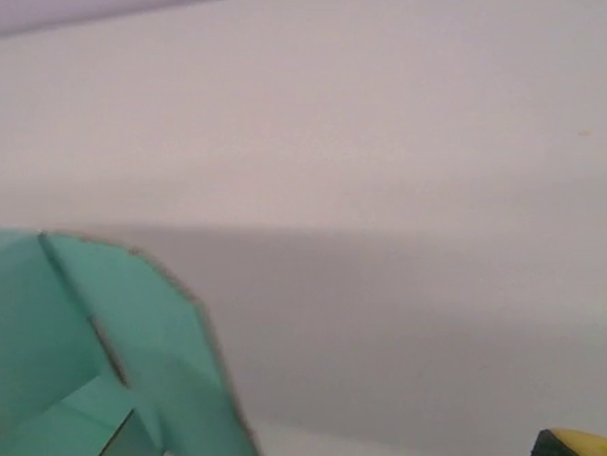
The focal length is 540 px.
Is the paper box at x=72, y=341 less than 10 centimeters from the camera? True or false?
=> false
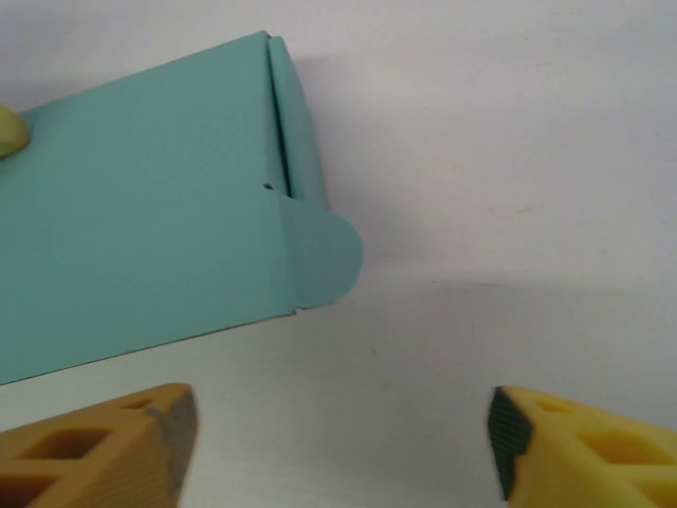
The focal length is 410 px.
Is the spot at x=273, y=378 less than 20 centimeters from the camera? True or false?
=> true
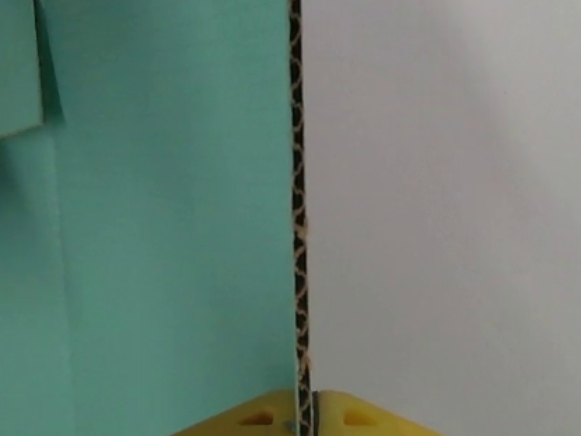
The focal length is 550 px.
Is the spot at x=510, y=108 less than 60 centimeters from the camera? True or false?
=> true
